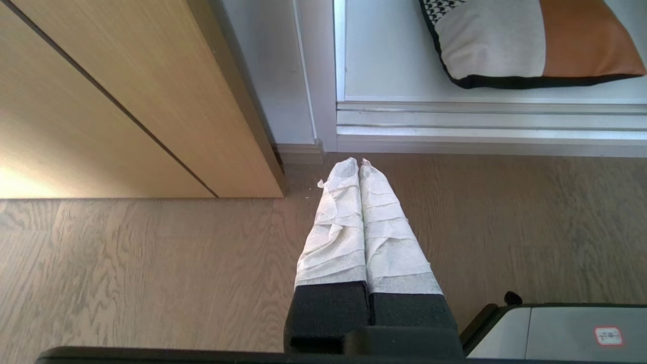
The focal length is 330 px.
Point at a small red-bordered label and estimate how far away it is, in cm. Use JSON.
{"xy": [608, 336], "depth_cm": 42.1}
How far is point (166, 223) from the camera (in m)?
0.755
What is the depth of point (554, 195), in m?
0.753
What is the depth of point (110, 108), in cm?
43.1
